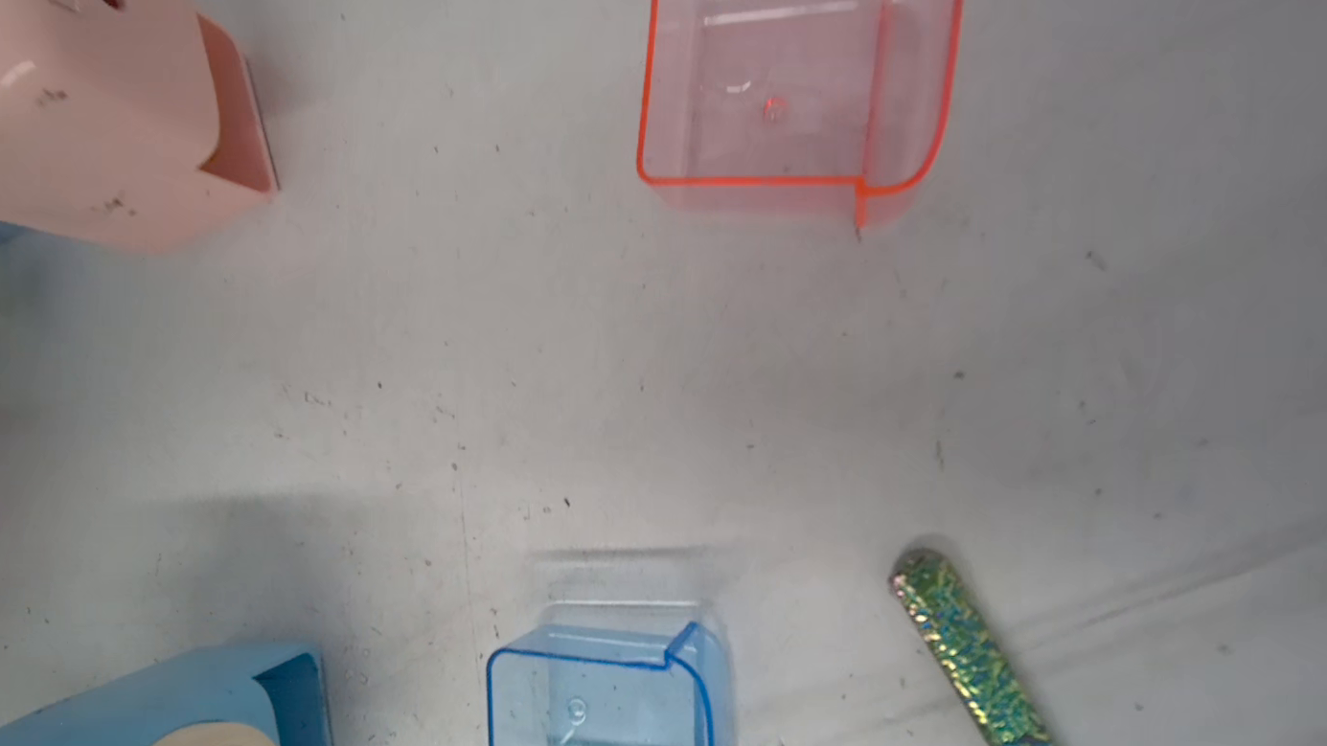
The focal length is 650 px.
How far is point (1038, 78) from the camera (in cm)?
14.7
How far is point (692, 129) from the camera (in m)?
0.171
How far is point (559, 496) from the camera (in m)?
0.186
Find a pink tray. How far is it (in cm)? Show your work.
Pixel: (805, 13)
Endpoints: (650, 26), (954, 56)
Size in pixels = √((954 − 650)² + (56 − 26)²) = 305 px
True size ≈ 7.6 cm
Depth = focal length × true size ÷ size in pixels = 650 × 7.6 ÷ 305 = 16.2 cm
